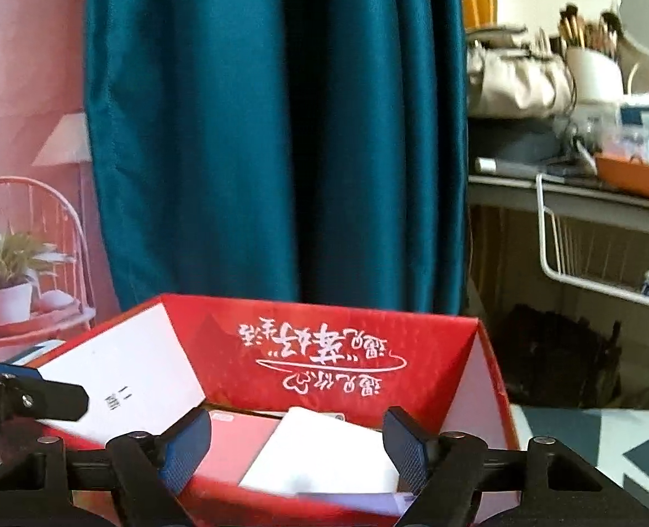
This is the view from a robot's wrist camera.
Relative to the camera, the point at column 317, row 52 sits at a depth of 40.7 centimetres.
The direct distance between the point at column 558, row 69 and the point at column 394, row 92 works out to 29.8 centimetres.
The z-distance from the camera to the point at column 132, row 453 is 7.6 centimetres.
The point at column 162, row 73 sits 39.3 centimetres from the camera.
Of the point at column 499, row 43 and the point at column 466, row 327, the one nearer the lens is the point at column 466, row 327.
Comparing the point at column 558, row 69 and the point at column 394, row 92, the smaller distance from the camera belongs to the point at column 394, row 92.
